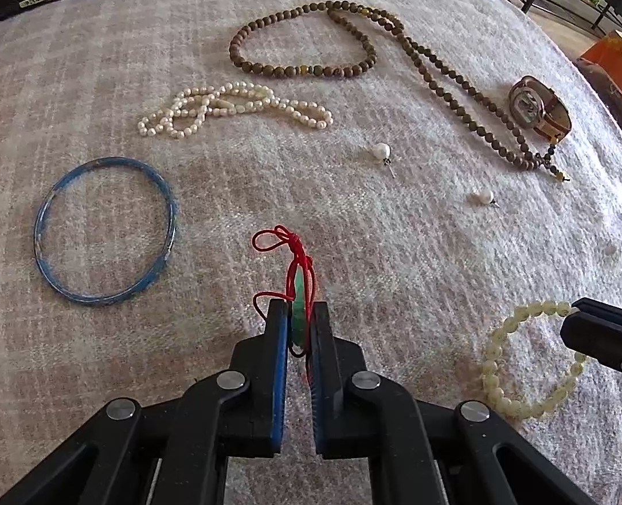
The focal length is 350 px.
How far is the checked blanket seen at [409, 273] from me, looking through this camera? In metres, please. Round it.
0.15 metres
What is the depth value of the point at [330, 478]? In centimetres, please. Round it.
11 centimetres
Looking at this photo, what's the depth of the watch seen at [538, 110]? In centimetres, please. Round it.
21 centimetres
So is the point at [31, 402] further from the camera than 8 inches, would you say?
No
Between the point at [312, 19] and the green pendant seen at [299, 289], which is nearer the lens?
The green pendant seen at [299, 289]
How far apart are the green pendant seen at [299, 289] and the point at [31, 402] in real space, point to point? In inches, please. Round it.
5 inches
